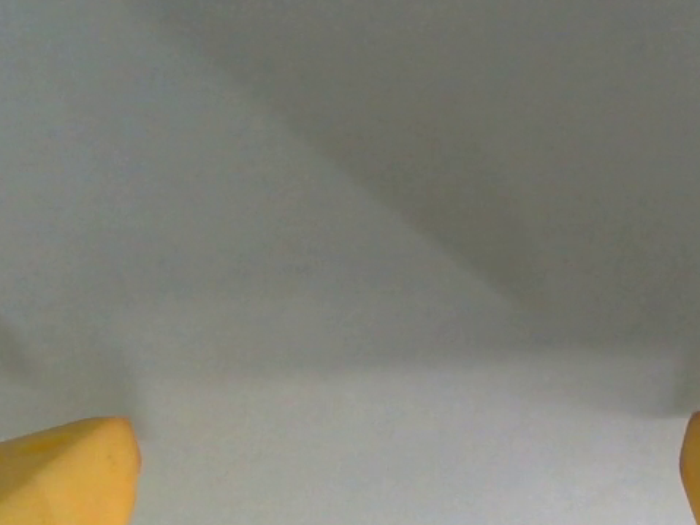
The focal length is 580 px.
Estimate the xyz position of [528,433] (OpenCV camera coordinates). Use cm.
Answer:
(3.2, 3.1, 10.2)

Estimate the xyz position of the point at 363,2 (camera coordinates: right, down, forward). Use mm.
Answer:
(2, -34, 74)

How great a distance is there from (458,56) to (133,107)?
0.150ft

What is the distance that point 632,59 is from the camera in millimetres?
74

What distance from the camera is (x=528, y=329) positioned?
0.093m

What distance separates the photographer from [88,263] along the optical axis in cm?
9.2

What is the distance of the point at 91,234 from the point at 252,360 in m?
0.032

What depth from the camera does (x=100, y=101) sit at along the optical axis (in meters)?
0.081

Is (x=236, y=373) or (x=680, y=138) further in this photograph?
(x=236, y=373)

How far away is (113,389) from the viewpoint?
4.01 inches

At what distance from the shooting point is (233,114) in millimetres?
81

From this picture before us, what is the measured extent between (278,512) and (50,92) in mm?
82

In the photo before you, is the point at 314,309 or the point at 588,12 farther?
the point at 314,309

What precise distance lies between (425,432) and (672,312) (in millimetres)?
47

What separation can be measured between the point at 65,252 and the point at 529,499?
92mm

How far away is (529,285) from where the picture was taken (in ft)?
0.294

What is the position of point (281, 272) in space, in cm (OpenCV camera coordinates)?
(-1.1, 0.2, 9.1)

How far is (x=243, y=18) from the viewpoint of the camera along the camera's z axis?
0.076m

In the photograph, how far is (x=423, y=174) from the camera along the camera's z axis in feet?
0.272

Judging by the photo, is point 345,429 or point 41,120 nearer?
point 41,120

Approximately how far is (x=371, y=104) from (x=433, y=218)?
1.9 centimetres
